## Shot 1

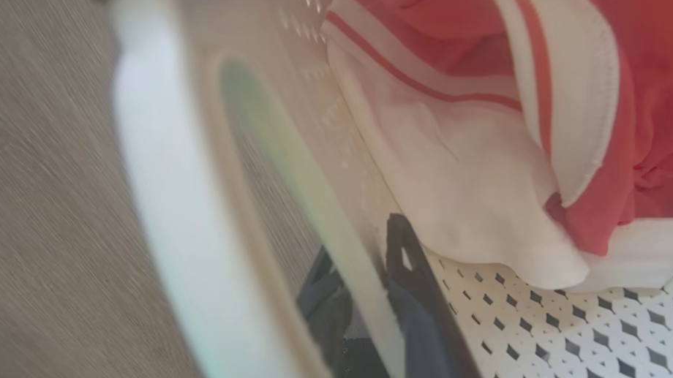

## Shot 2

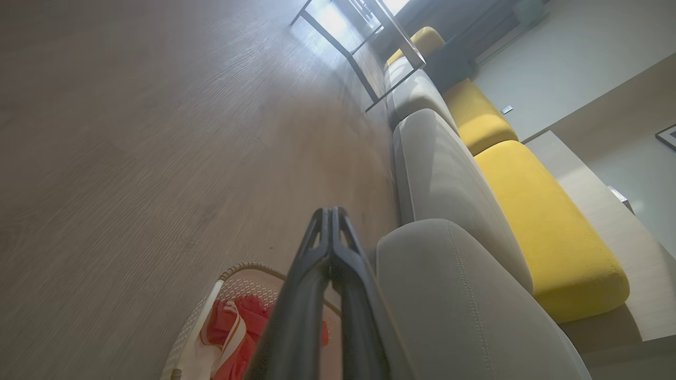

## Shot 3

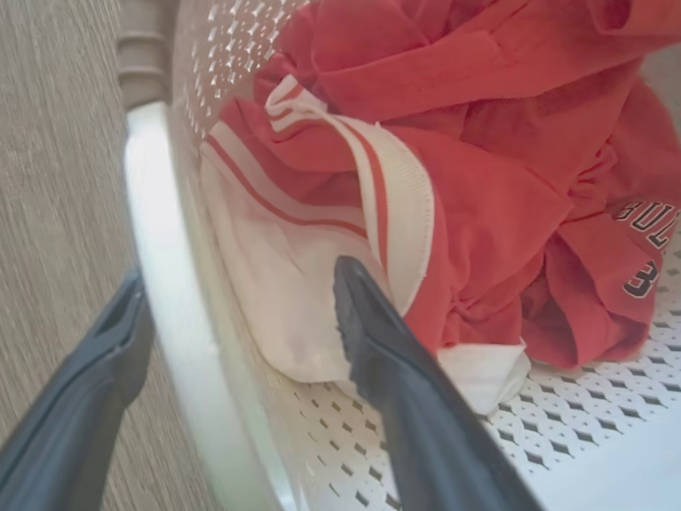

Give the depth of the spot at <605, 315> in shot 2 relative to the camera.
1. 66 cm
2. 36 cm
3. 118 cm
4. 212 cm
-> 3.
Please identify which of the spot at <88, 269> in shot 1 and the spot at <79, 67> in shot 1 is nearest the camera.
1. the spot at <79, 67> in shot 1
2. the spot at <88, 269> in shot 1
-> 1.
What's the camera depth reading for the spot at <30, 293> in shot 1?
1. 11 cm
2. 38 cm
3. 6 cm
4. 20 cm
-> 2.
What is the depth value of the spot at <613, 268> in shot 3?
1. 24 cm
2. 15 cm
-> 1.
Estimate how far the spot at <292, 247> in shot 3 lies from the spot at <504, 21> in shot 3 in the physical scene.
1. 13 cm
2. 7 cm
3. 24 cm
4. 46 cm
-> 1.
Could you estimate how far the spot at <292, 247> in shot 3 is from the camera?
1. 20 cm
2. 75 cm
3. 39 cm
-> 1.
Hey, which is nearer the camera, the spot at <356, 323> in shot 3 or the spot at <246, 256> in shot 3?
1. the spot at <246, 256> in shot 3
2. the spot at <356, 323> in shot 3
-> 2.
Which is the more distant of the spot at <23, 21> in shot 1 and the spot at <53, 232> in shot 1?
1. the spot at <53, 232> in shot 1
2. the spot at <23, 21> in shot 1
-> 1.
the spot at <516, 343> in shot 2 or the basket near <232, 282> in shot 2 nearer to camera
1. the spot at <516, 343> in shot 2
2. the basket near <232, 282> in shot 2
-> 2.
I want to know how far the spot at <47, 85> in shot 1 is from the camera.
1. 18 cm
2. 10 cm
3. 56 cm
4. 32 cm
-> 4.
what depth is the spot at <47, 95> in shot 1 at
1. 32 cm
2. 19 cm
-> 1.
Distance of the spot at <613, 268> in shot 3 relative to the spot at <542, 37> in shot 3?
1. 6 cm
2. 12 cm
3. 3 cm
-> 2.
